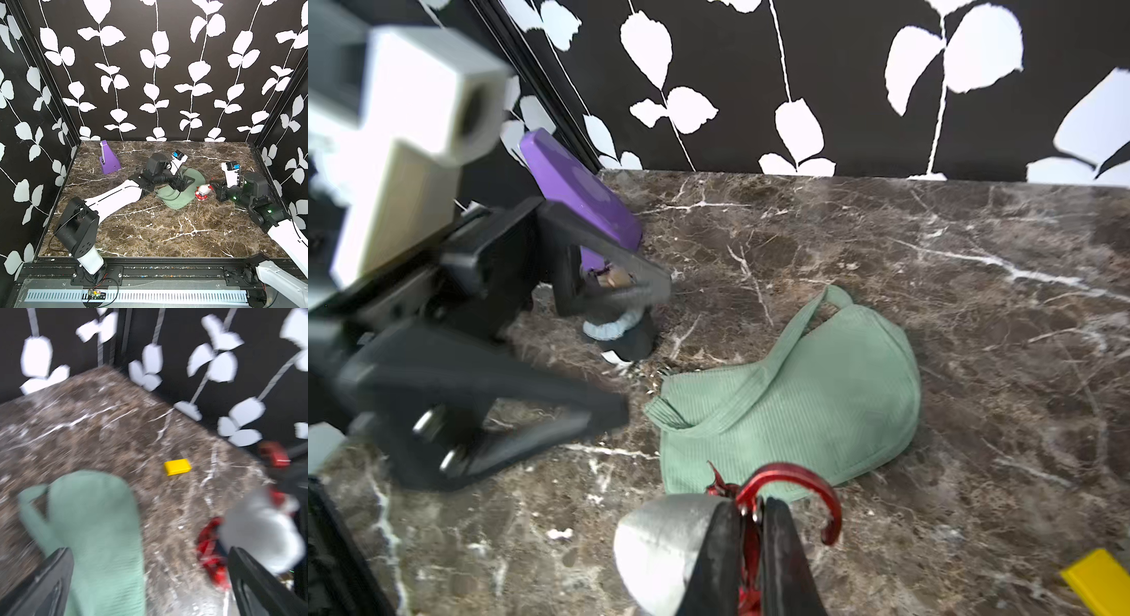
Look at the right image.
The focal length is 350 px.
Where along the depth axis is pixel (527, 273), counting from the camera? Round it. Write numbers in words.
nineteen centimetres
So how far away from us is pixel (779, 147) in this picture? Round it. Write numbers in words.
fifty-seven centimetres
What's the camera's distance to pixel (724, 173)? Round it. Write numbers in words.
sixty-six centimetres
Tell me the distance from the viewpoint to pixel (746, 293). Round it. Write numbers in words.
forty-six centimetres
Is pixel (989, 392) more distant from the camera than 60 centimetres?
no
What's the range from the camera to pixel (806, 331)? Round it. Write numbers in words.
thirty-nine centimetres
